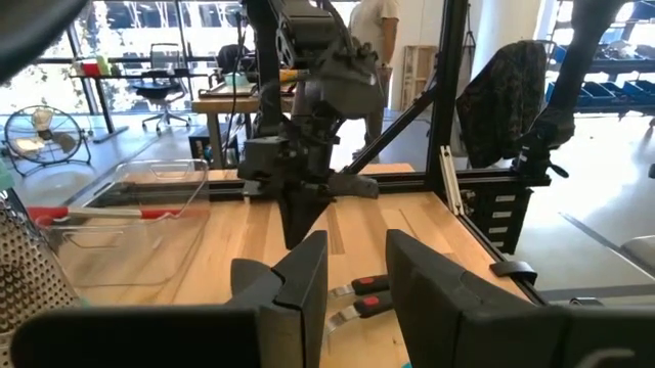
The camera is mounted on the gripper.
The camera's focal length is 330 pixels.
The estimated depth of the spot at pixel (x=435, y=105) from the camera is 2.2 feet.
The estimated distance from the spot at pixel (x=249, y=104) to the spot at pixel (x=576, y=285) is 6.6 feet.
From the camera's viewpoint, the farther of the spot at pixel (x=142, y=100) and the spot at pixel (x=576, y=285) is the spot at pixel (x=142, y=100).
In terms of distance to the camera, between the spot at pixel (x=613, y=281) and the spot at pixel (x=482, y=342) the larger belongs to the spot at pixel (x=613, y=281).
